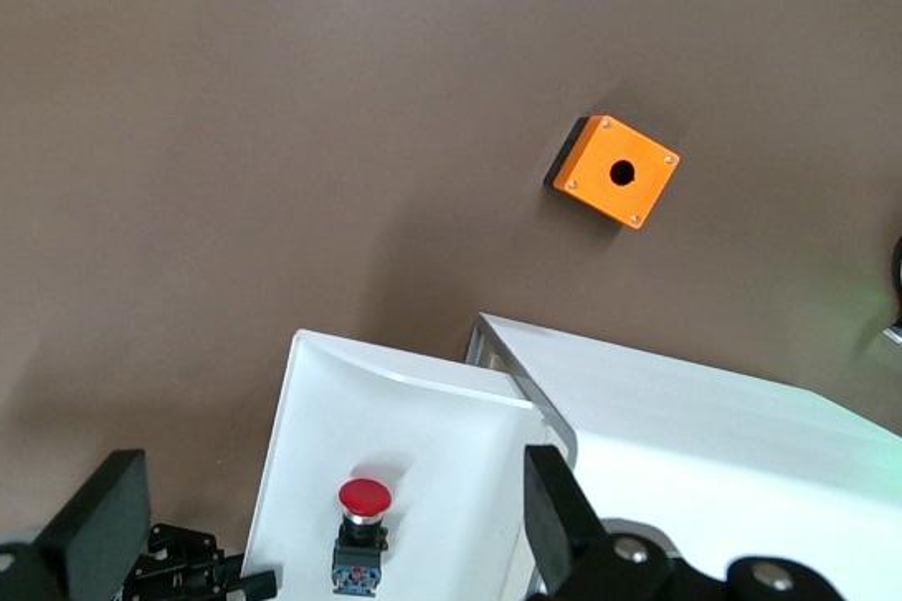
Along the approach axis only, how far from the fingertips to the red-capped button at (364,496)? 11.0 inches.
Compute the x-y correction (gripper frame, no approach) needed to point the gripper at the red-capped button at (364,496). Right: 0.2 inches, down: 6.7 inches.
